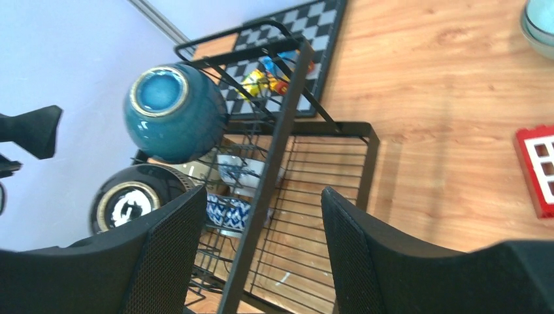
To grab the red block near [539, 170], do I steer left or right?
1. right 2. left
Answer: 1.
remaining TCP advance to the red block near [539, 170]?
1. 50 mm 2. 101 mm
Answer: 2.
